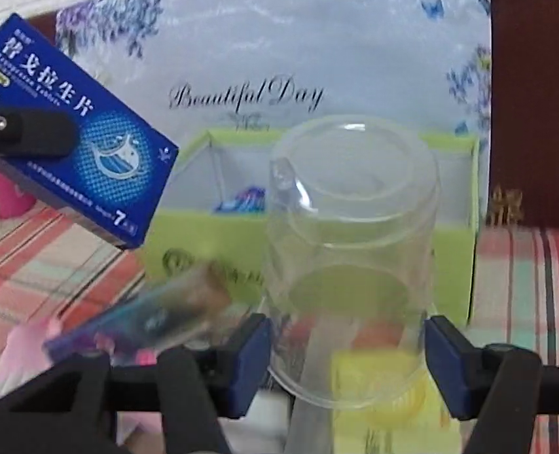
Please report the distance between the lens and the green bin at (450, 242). Approximately 0.298 m.
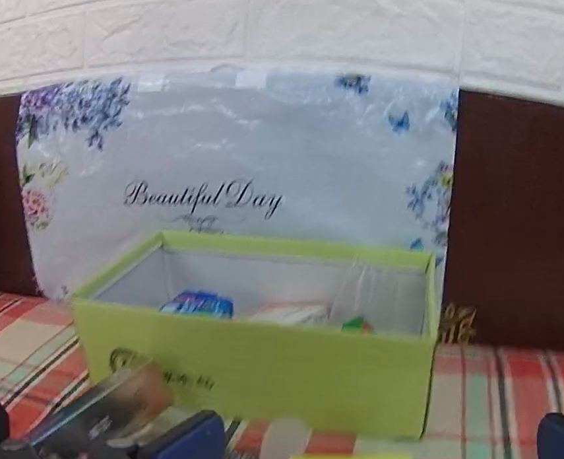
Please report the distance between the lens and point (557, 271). Approximately 0.411 m.
